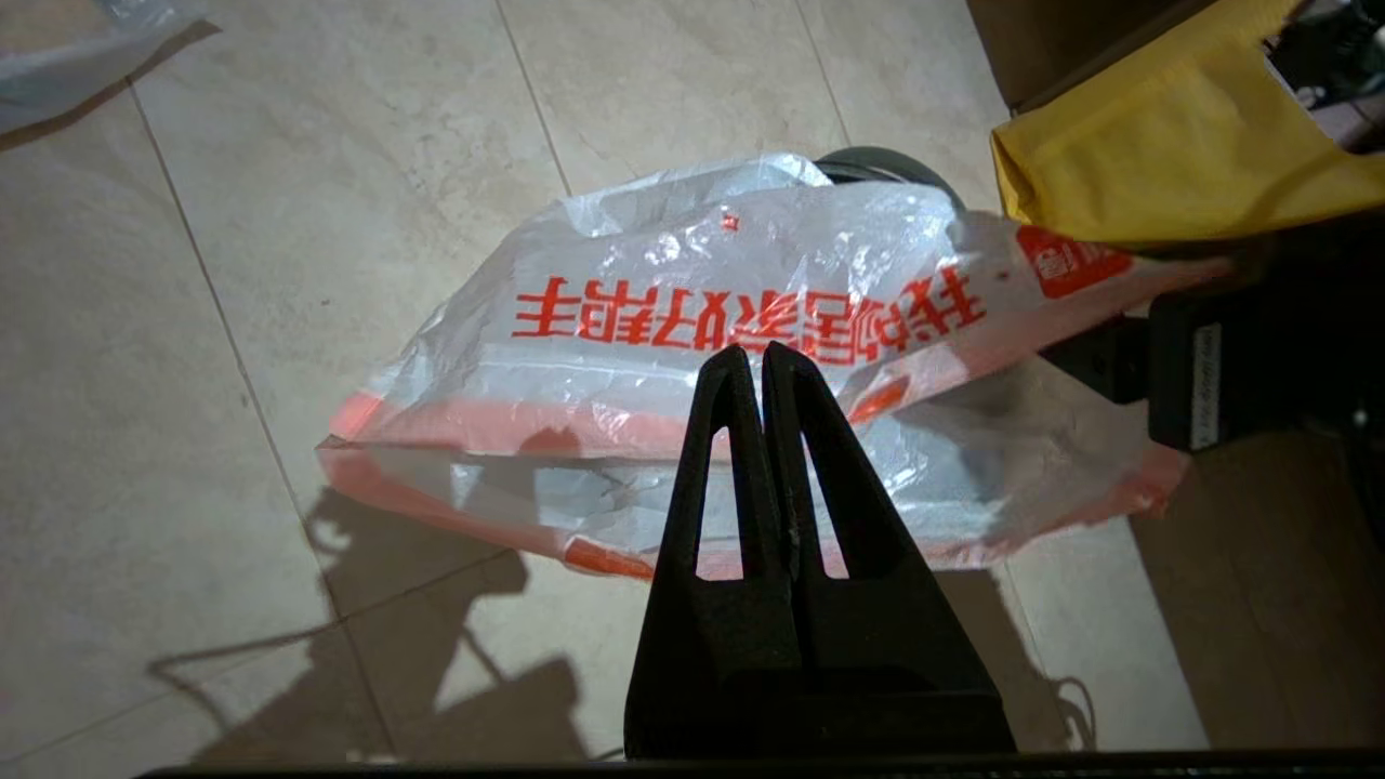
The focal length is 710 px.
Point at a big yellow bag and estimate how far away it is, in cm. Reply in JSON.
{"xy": [1175, 153], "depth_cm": 58.0}
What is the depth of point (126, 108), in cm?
56.6
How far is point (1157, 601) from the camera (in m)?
0.806
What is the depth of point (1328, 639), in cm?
87.6
